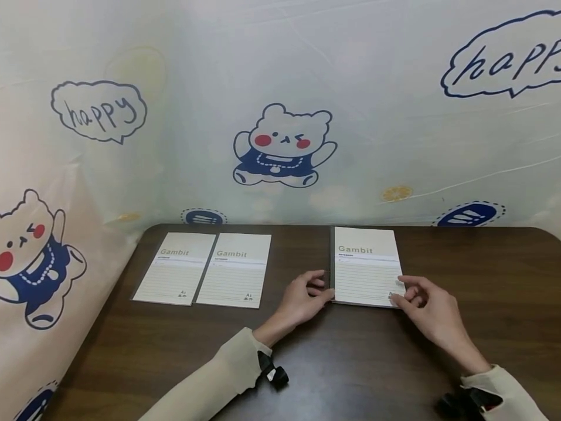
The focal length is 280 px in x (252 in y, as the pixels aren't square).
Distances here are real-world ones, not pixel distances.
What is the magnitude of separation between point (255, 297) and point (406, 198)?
0.401m

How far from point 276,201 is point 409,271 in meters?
0.351

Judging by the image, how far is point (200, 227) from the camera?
29.32 inches

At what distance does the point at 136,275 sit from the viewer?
641mm

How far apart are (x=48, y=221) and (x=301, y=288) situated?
45.1 centimetres

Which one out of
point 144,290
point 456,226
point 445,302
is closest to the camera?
point 445,302

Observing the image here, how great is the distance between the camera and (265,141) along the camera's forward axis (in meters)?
0.491

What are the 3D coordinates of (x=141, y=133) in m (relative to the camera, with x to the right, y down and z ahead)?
(-0.251, -0.154, 0.482)

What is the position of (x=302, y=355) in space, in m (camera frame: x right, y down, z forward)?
(0.039, 0.293, 0.505)

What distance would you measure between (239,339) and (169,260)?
12.77 inches

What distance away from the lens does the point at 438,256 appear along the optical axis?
65.9 centimetres

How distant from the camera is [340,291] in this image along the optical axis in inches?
22.26

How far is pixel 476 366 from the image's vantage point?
40.3cm

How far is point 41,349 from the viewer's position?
404mm

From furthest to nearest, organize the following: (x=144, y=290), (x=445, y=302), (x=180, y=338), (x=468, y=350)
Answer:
(x=144, y=290)
(x=180, y=338)
(x=445, y=302)
(x=468, y=350)

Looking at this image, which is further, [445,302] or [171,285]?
[171,285]

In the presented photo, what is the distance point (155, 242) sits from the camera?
718 millimetres

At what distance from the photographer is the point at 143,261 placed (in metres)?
0.676

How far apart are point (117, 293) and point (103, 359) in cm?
15.4

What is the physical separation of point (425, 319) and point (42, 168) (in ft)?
2.250

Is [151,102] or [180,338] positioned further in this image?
[180,338]

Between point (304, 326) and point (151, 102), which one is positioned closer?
point (151, 102)

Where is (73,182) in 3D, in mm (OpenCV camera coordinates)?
(-398, -60, 506)
